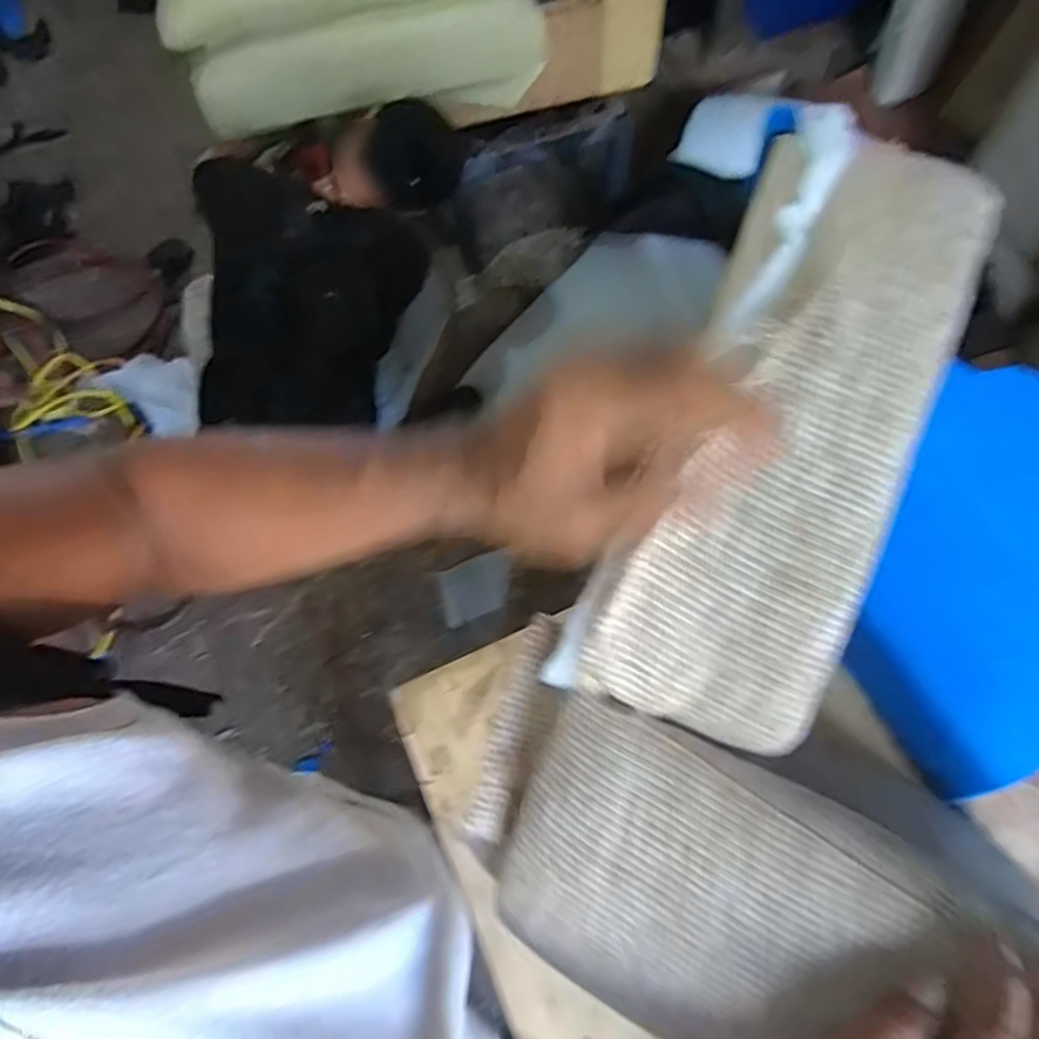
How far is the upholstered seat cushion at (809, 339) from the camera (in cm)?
37.2
